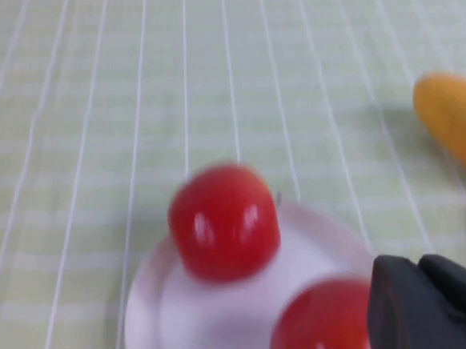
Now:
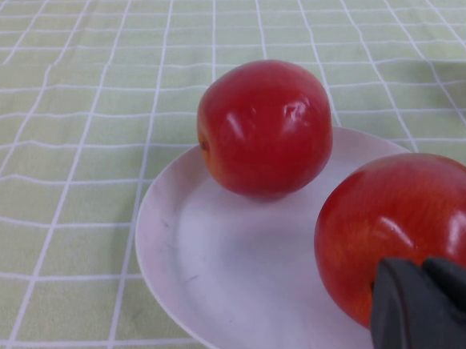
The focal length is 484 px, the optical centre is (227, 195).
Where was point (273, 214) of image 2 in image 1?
[237, 290]
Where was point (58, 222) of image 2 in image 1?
[60, 302]
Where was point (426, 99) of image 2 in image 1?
[372, 154]
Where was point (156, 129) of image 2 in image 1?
[136, 194]
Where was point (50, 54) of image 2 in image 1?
[31, 99]
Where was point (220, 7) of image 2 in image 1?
[190, 32]
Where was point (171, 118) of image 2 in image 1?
[149, 181]
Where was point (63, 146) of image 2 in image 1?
[55, 216]
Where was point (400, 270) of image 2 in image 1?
on the gripper
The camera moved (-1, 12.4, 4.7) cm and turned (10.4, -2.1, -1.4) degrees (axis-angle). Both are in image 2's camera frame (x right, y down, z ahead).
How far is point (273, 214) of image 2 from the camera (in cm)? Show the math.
In image 1: (237, 290)
Lens distortion: small
Without the rotation = (237, 290) rotated by (-10.4, 2.1, 1.4) degrees = (252, 386)
Parallax in y = 386 − 214 = 172 px
Pixels from centre = 386 − 195 = 191 px
Depth = (focal length × move down − pixels from centre × move ahead) ÷ parallax = (484 × 12.4 − 191 × 4.7) ÷ 172 = (6001.6 − 897.7) ÷ 172 = 5103.9 ÷ 172 = 29.7 cm
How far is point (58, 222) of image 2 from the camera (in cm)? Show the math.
In image 1: (60, 302)
Lens distortion: small
Without the rotation = (60, 302) rotated by (-10.4, 2.1, 1.4) degrees = (67, 393)
Parallax in y = 393 − 222 = 171 px
Pixels from centre = 393 − 195 = 198 px
Depth = (focal length × move down − pixels from centre × move ahead) ÷ parallax = (484 × 12.4 − 198 × 4.7) ÷ 171 = (6001.6 − 930.6) ÷ 171 = 5071 ÷ 171 = 29.7 cm
